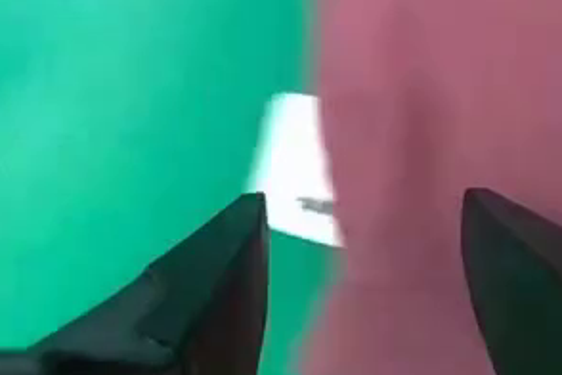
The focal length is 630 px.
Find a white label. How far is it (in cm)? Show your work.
Pixel: (306, 196)
Endpoints: (273, 95), (299, 238)
Size in the image = sqrt((299 - 273)^2 + (238 - 95)^2) = 145 px
True size: about 4.2 cm
Distance from the camera = focal length * true size / size in the image = 630 * 4.2 / 145 = 18.2 cm
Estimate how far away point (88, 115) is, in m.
0.210
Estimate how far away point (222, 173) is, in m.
0.191
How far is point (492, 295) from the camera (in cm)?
9.2
